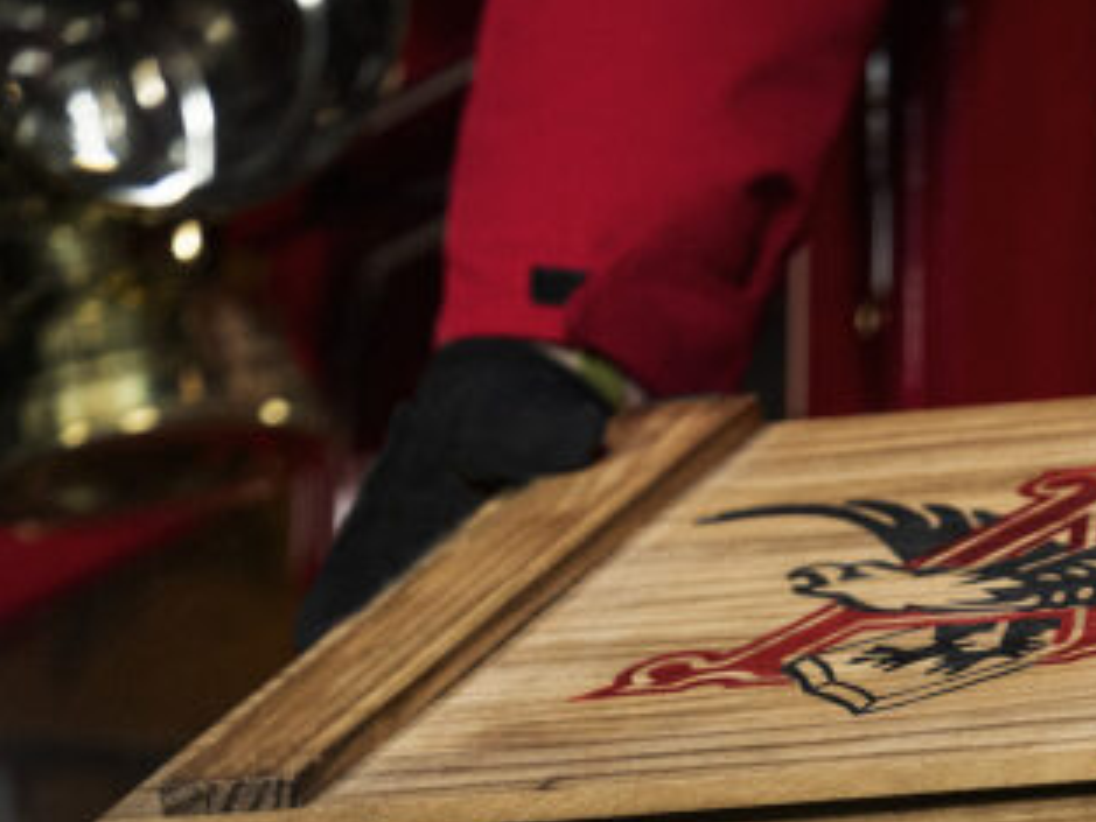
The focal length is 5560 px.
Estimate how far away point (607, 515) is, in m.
1.709
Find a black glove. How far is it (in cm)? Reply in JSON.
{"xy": [456, 459], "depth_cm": 181.7}
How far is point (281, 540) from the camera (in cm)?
259.1
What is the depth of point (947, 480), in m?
1.674
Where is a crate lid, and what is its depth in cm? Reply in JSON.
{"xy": [1041, 596], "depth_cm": 156.4}
